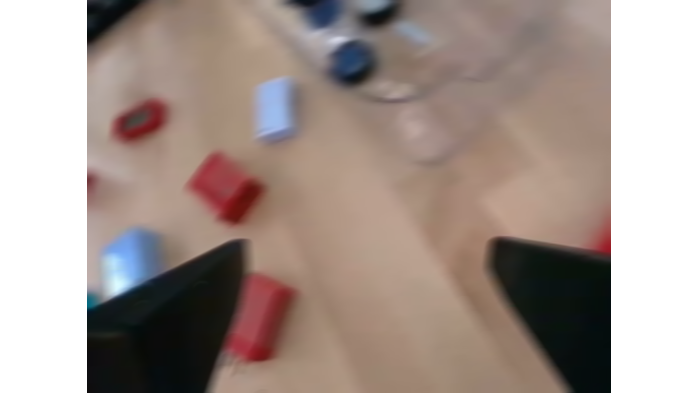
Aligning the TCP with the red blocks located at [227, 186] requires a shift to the left.
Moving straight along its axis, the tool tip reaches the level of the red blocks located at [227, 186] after 19.6 cm.
